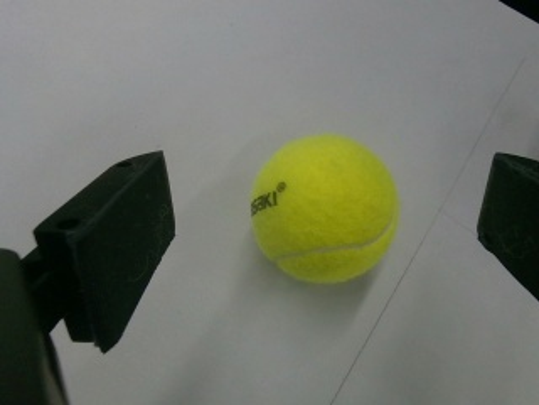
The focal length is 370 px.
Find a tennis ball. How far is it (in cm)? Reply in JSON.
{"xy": [324, 194], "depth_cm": 13.6}
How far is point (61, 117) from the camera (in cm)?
19.8
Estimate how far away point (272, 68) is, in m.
0.246
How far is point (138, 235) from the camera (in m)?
0.081
